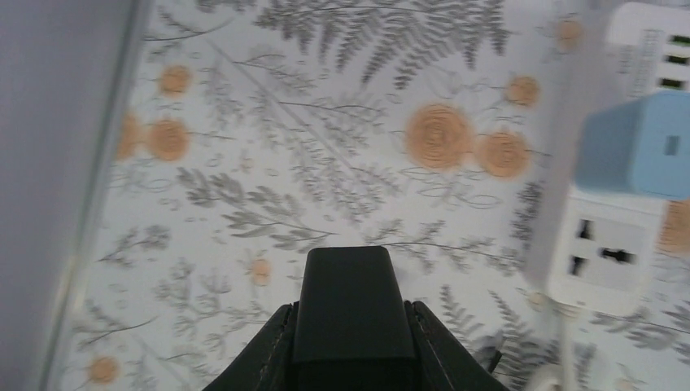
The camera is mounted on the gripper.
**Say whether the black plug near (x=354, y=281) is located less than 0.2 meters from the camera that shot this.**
yes

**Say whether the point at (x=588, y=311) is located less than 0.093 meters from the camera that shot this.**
no

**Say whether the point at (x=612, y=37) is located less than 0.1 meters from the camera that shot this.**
no

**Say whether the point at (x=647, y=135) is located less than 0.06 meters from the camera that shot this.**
no

